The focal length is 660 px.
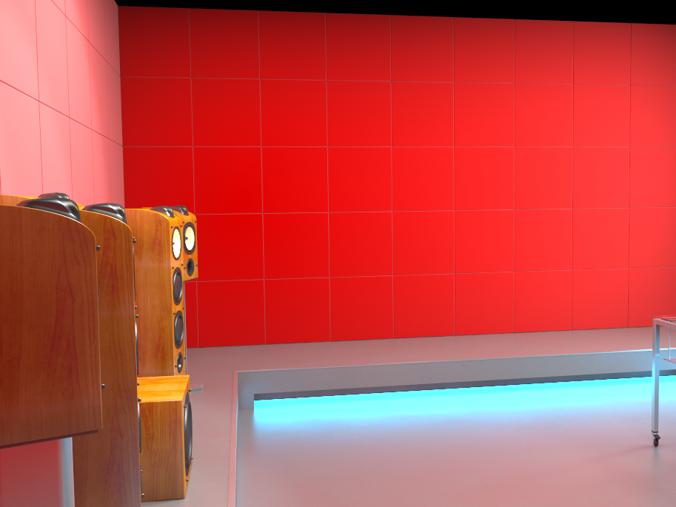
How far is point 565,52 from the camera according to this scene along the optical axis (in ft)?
17.1

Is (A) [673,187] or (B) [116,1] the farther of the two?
(A) [673,187]

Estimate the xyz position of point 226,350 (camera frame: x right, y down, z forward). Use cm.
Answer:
(-81, 71, 483)

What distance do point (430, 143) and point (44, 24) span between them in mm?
2987

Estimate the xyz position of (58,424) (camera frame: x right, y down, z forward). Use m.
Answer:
(-0.48, 0.29, 1.14)

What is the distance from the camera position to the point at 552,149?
207 inches

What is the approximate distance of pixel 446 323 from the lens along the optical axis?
17.1 ft

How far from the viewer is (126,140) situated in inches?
188

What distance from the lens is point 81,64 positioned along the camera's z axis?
356cm

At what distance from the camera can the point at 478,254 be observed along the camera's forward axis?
5221mm

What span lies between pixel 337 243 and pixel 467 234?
1.05 metres

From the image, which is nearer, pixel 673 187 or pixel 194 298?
pixel 194 298

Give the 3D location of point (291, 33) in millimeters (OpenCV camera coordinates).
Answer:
(-348, -1643, 4892)

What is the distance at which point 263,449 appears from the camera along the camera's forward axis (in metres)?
3.52

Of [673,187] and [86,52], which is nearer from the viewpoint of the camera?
[86,52]

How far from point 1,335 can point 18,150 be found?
1672 millimetres

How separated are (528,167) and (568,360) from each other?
159 cm

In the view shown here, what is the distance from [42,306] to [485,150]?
4.47 metres

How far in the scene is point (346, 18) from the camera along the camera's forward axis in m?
4.94

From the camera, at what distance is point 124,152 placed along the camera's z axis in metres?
4.77

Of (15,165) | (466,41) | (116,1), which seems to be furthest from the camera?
(466,41)

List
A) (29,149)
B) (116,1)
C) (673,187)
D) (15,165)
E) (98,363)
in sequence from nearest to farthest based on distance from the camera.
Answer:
1. (98,363)
2. (15,165)
3. (29,149)
4. (116,1)
5. (673,187)

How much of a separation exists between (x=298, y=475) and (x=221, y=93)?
2.88m
